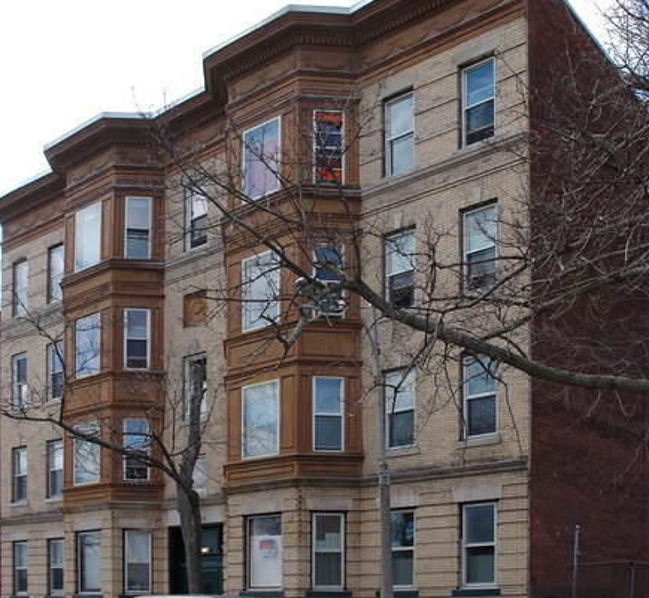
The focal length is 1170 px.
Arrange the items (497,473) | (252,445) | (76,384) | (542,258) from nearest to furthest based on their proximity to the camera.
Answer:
(542,258)
(497,473)
(252,445)
(76,384)

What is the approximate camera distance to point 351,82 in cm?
2589

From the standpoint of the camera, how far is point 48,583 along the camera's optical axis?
33.2 meters

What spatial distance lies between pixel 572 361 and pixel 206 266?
1040cm

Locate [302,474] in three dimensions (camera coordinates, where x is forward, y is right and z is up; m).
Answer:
(24.56, -0.47, -3.71)

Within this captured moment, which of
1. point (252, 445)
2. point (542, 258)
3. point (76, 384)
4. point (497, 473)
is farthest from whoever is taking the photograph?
point (76, 384)

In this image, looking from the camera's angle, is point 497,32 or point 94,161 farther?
point 94,161

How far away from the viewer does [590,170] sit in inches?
553

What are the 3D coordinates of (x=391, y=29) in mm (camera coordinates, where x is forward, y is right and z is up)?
(25243, 1456, 5853)

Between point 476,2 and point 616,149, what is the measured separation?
1120 cm

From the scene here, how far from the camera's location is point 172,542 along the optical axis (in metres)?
29.9

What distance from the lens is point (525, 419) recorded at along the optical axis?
21.7 m

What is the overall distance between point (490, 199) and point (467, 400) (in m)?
4.00

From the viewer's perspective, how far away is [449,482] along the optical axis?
2275 centimetres

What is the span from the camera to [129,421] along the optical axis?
30130 millimetres

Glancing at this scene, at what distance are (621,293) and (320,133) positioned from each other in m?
9.41

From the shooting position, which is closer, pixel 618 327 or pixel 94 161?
pixel 618 327

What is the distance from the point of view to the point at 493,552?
72.5 ft

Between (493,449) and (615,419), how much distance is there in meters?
4.21

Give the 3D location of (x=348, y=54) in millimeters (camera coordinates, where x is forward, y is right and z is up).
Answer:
(26018, 534, 5461)

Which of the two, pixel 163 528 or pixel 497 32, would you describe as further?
pixel 163 528

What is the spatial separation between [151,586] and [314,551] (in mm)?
7060

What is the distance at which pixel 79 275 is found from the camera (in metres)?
31.5
